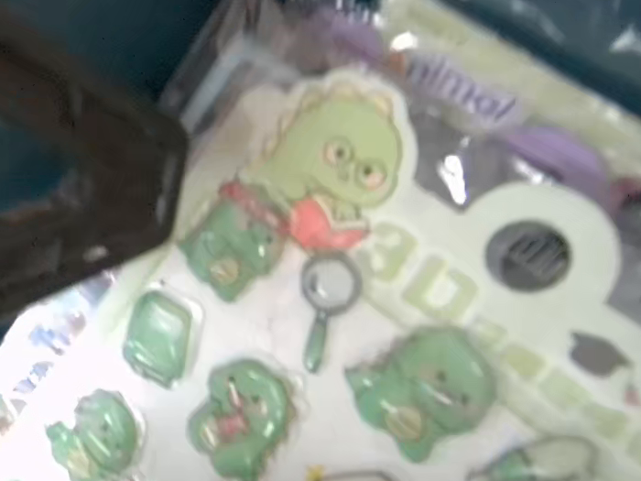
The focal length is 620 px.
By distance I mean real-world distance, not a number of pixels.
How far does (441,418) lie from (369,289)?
0.80 inches

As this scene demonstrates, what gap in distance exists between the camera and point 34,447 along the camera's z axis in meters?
0.116

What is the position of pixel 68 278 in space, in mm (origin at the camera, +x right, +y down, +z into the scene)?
(-37, 5, 88)

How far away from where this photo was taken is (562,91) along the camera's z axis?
0.108 metres

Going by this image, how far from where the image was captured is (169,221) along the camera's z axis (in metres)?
0.104

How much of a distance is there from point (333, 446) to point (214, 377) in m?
0.022

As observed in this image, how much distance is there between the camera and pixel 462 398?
107 mm

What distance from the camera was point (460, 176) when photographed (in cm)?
11.0

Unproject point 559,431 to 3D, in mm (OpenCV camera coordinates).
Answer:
(30, 25, 105)

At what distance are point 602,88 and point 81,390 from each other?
0.313ft

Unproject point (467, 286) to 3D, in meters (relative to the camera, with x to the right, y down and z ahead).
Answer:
(0.020, 0.006, 0.109)

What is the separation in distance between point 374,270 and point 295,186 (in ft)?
0.060

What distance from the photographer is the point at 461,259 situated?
0.109m

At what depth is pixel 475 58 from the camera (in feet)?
0.364

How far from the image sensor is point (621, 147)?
0.351ft

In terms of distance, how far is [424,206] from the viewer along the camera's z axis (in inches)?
4.34

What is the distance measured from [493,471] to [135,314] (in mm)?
61
